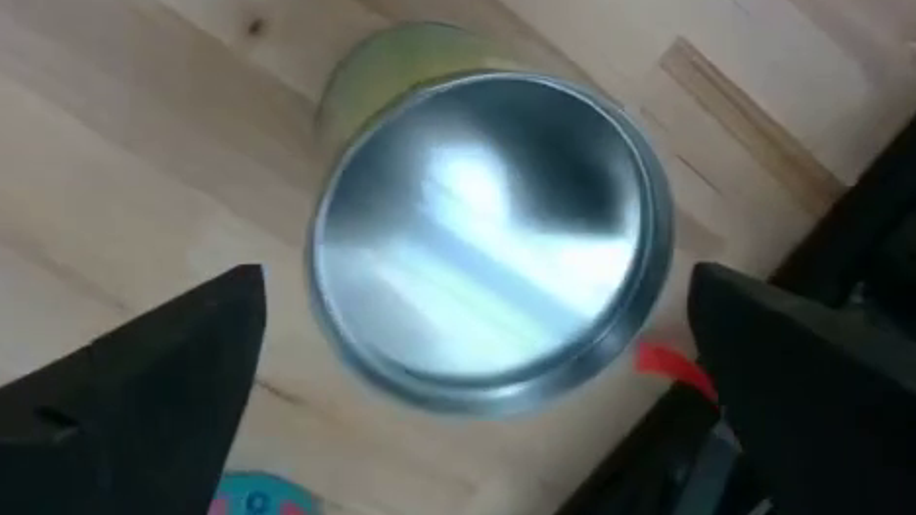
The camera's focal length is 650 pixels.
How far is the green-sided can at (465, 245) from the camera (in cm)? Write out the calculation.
Actual size: about 6.5 cm
Edges: (395, 394), (546, 78)
Size in the image = sqrt((546 - 395)^2 + (394 - 78)^2) = 350 px
Distance = focal length * actual size / size in the image = 650 * 6.5 / 350 = 12.1 cm
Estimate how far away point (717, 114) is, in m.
0.220
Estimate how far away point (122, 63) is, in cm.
19.5
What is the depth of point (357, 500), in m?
0.264
